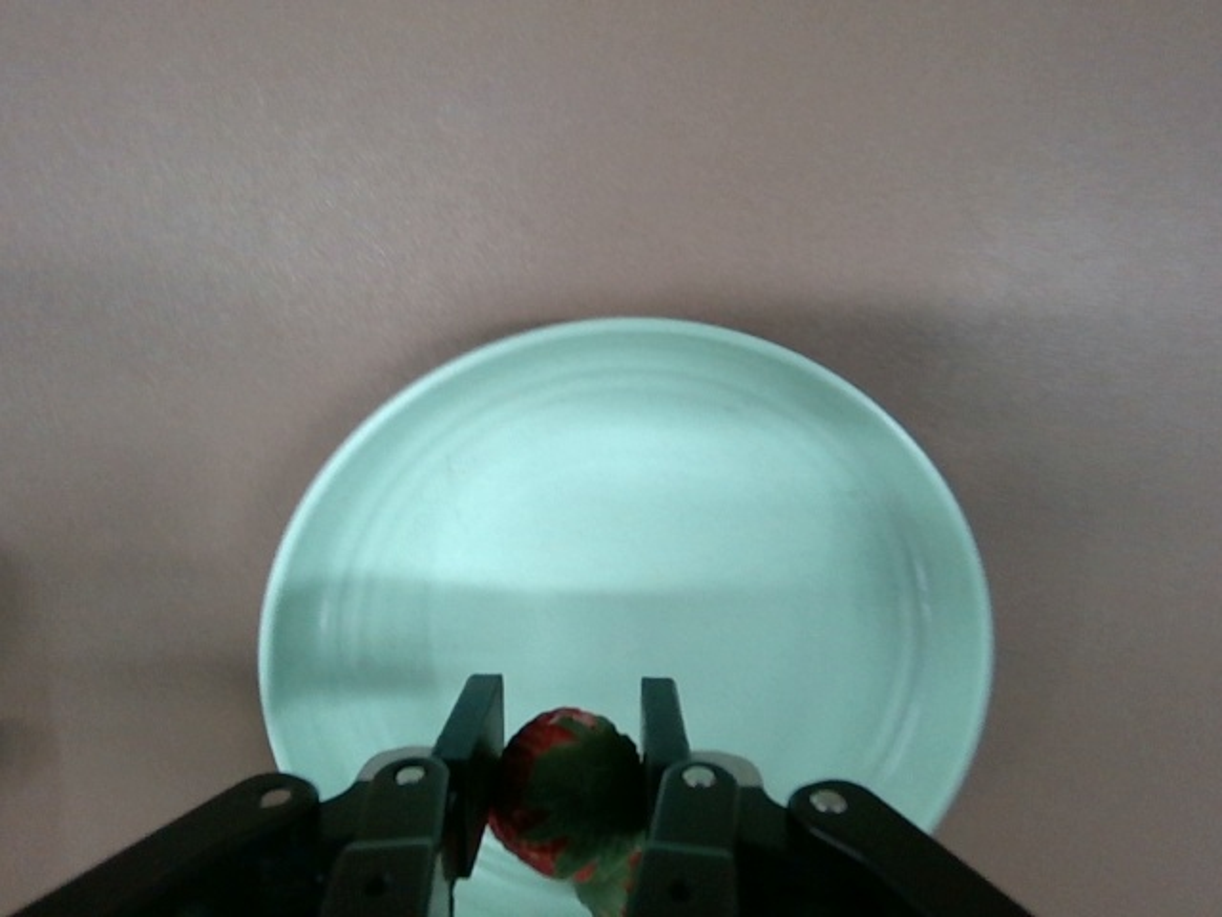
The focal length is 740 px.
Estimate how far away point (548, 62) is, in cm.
19.0
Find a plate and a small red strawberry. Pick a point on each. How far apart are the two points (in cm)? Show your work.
Plate: pixel (600, 505), depth ≈ 21.2 cm
Small red strawberry: pixel (566, 812), depth ≈ 13.6 cm
Offset across the image ≈ 5.3 cm
Depth offset = 21.2 - 13.6 = 7.6 cm
Straight-line distance = sqrt(offset across the image^2 + depth offset^2) = sqrt(5.3^2 + 7.6^2) = 9.3 cm
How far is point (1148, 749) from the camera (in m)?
0.243
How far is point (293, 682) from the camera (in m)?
0.201
